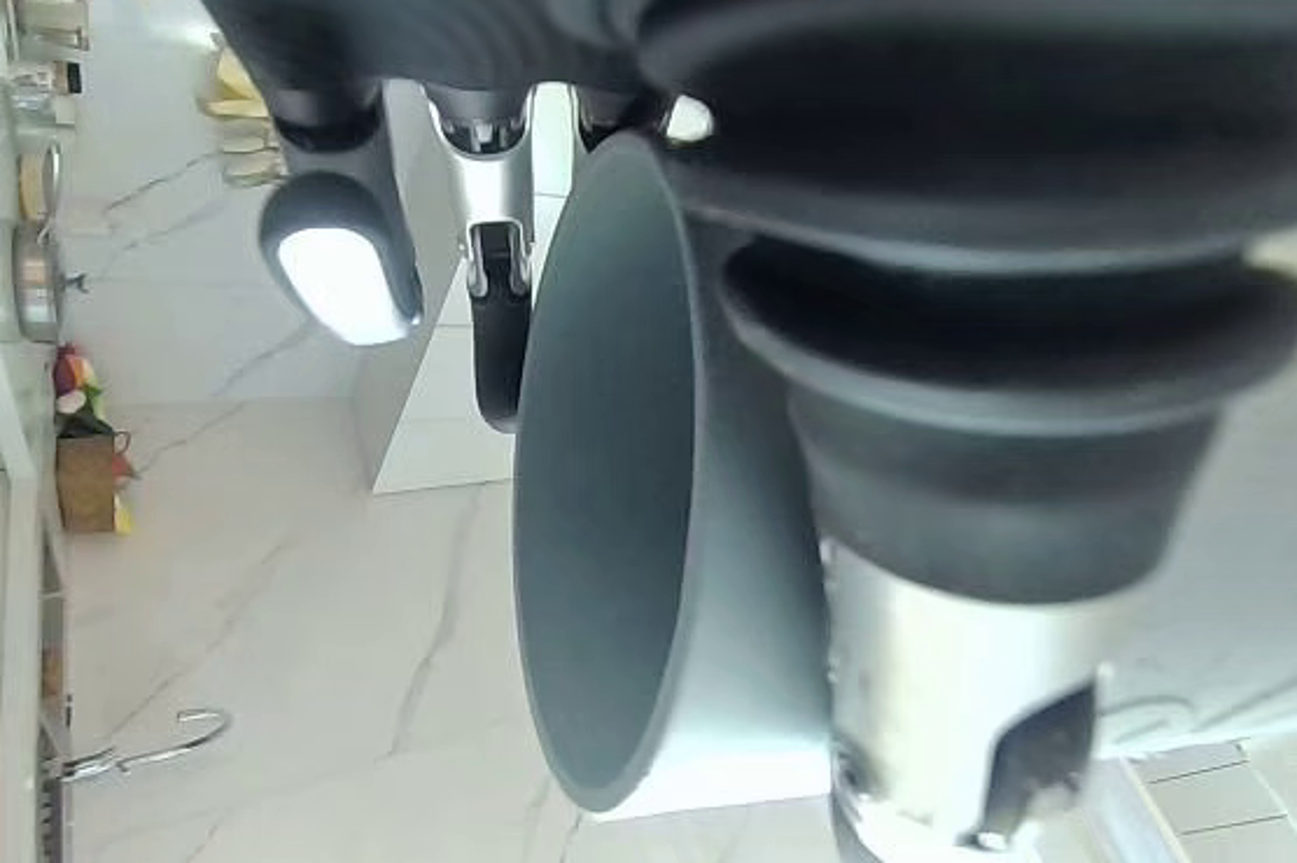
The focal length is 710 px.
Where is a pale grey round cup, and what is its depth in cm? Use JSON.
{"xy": [707, 724], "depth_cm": 8.7}
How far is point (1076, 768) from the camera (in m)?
0.070
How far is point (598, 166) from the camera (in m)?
0.120
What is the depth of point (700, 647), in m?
0.082
